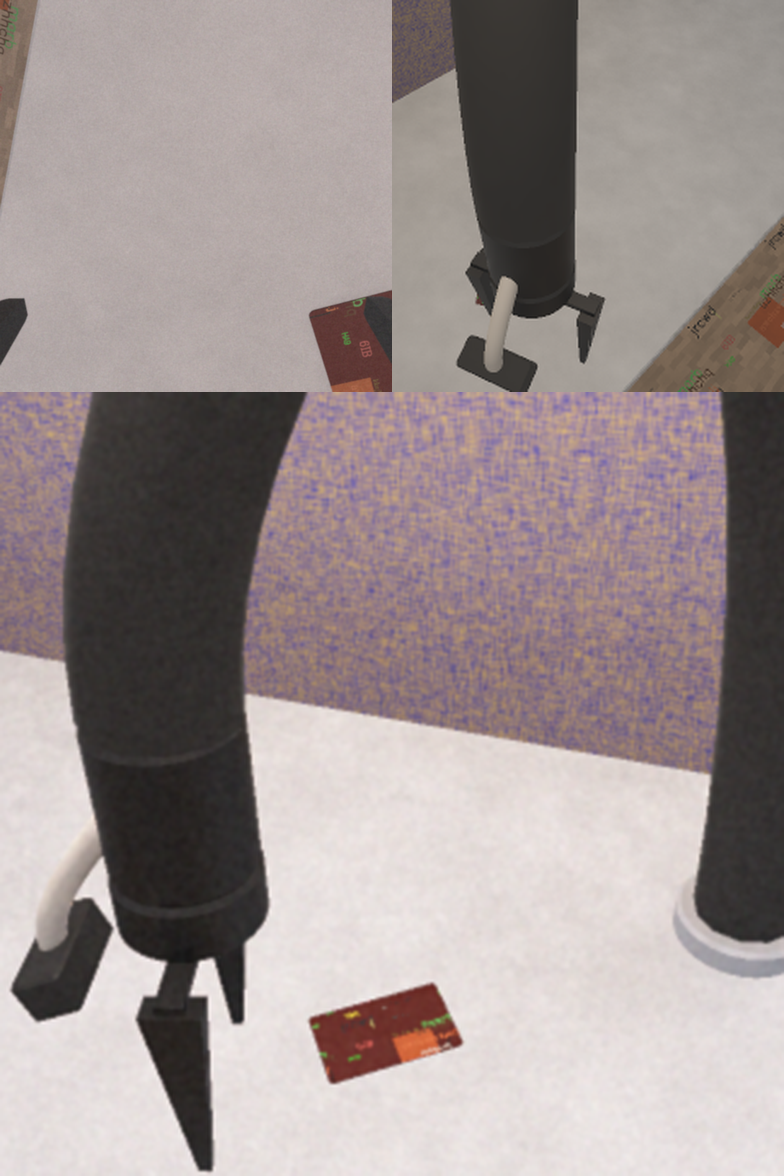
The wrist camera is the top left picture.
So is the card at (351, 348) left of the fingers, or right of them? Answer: Right, I think.
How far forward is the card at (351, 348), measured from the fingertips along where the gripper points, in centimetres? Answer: Approximately 5.5cm.
